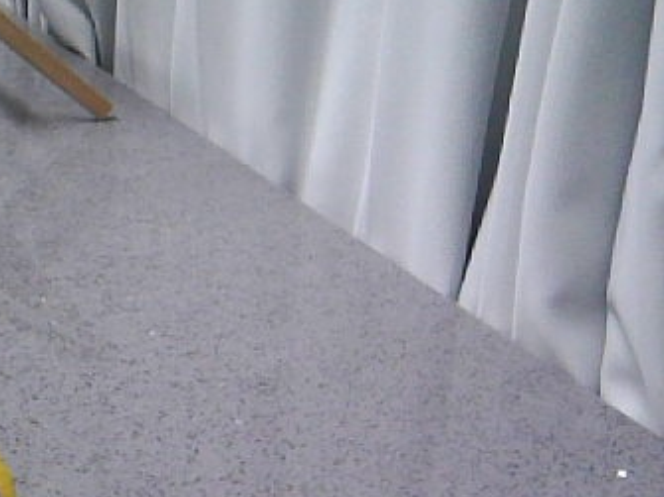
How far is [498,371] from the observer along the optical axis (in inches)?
22.15

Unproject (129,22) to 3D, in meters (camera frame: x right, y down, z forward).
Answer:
(-0.187, -0.209, 0.918)

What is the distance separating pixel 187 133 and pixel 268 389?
15.43 inches

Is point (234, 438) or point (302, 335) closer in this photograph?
point (234, 438)

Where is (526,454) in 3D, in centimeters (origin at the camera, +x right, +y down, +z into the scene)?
(10.0, 10.6, 49.4)

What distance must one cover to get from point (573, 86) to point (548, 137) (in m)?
0.032

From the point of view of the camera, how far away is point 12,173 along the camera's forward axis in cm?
73.5

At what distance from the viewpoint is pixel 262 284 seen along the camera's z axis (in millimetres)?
627

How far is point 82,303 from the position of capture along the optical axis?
57.7 cm

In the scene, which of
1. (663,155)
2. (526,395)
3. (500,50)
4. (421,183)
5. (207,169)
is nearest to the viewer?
(663,155)

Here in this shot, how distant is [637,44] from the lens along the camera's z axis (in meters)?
0.498

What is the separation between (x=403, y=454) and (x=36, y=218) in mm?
327

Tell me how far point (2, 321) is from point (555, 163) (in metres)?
0.320

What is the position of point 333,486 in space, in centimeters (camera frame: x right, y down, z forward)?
(0.1, 11.2, 45.4)

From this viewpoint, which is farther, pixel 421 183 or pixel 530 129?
pixel 421 183

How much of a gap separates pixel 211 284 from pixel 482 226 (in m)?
0.177

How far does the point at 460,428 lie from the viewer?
19.98 inches

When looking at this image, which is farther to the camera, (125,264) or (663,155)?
(125,264)

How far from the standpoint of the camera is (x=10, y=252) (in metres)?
0.626

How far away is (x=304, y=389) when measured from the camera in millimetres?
523

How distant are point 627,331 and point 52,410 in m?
0.304

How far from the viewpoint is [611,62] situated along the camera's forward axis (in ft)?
1.647

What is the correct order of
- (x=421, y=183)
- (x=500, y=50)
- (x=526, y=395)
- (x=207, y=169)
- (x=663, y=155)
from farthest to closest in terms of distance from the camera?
(x=207, y=169) > (x=421, y=183) > (x=500, y=50) > (x=526, y=395) > (x=663, y=155)
